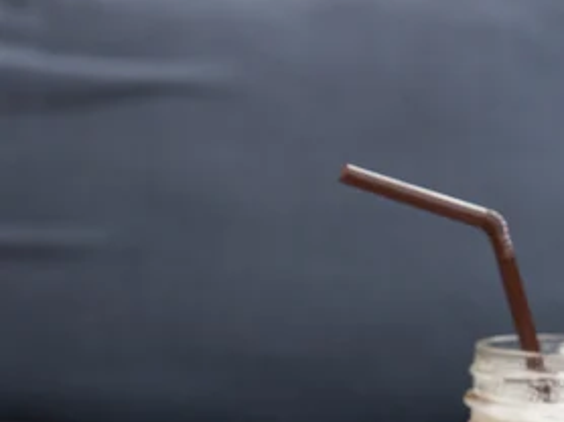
Estimate the distance from the camera to the brown drinking straw @ <467, 220>. In millimetres, please. 878 mm
How far away from the viewer does pixel <498, 406> sit? In millimetres, please. 914 mm
I want to know how far pixel <534, 396> is from the camera. In millimetres, please. 900 mm
what is distance of pixel <518, 390> to the camera
In millimetres, please. 903 mm
Pixel <534, 396> is how far from the brown drinking straw @ <467, 220>? In millimetres, please. 65 mm
Between pixel <518, 390> and pixel <498, 406>, what's the distance? In millimetres, please. 13 mm
